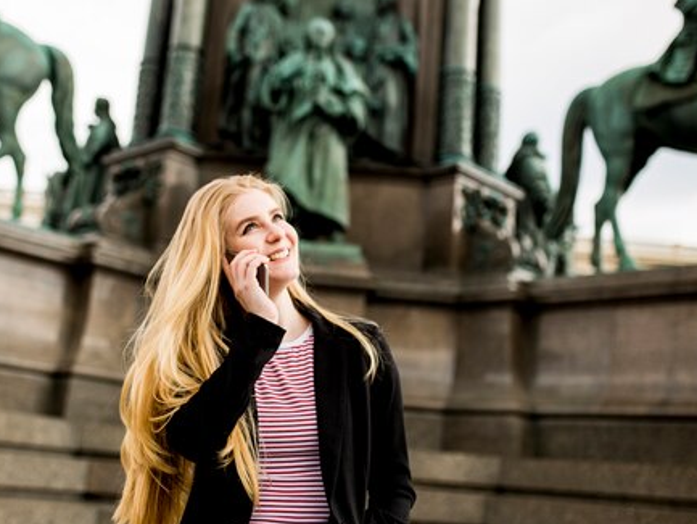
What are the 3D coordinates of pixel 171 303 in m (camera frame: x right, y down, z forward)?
(-0.37, 0.09, 1.84)

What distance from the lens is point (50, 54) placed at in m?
10.1

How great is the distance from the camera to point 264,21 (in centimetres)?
1040

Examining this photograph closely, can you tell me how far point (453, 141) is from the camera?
1014 centimetres

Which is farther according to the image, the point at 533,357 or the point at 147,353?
the point at 533,357

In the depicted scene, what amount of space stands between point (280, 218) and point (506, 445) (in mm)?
6182

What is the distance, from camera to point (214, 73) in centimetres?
1067

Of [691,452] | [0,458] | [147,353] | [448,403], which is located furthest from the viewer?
[448,403]

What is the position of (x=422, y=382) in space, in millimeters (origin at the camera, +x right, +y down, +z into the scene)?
(683, 1119, 8341)

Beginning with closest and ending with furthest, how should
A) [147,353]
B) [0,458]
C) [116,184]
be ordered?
[147,353]
[0,458]
[116,184]

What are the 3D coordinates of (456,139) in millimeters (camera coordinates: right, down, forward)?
(1203, -1371, 10140)

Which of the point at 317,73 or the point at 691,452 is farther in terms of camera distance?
the point at 317,73

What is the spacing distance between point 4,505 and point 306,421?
449 centimetres

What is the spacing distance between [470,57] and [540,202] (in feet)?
6.28

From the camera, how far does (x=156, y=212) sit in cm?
922

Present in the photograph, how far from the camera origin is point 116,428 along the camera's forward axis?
257 inches

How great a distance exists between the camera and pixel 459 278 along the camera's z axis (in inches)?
359

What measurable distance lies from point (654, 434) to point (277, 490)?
610 cm

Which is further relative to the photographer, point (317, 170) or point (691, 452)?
point (317, 170)

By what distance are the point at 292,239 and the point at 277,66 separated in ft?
26.1

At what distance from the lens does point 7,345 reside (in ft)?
24.5

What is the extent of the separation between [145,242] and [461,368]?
342 cm

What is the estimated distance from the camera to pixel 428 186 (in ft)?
32.2
